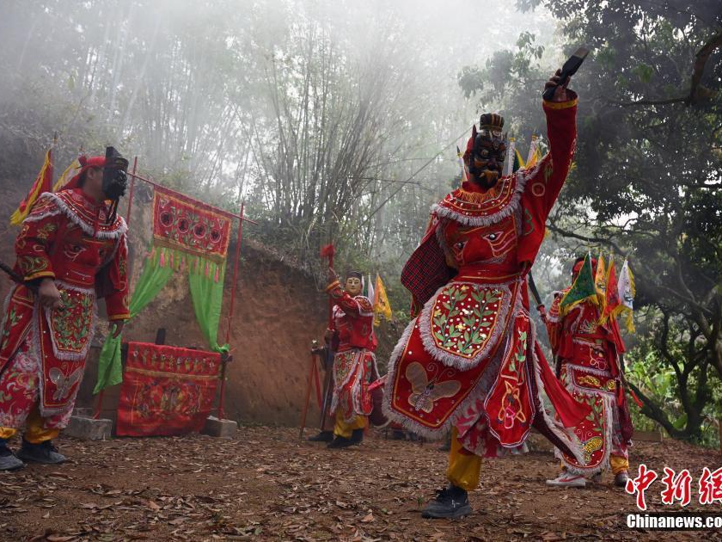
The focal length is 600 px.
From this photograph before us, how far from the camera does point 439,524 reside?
283 cm

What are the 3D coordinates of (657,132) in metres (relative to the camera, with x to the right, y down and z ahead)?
(4.45, -2.08, 8.98)

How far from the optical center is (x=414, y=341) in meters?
3.06

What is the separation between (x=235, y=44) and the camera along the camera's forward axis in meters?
12.8

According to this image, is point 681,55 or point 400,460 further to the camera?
point 681,55

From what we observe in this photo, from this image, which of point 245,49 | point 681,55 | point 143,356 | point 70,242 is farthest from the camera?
point 245,49

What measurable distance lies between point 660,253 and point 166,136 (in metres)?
9.78

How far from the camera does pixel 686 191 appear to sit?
9.30 meters

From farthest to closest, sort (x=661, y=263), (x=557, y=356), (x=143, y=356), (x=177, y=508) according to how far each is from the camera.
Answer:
(x=661, y=263)
(x=143, y=356)
(x=557, y=356)
(x=177, y=508)

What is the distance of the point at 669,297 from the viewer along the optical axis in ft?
33.0

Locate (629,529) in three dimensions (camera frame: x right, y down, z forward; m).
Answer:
(1.26, 1.21, 2.80)

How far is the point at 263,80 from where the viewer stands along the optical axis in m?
12.6

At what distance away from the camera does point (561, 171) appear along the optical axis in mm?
2986

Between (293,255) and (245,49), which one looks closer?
(293,255)

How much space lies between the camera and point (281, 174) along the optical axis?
1050 centimetres

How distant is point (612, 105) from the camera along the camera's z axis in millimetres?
8429

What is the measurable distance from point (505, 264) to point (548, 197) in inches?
16.3

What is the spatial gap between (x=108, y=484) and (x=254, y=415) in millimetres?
5112

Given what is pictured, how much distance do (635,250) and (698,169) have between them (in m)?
2.29

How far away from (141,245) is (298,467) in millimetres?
5482

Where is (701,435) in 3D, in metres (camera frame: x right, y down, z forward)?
(6.18, 2.98, 10.82)

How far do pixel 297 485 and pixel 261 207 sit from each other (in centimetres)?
798

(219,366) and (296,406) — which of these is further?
(296,406)
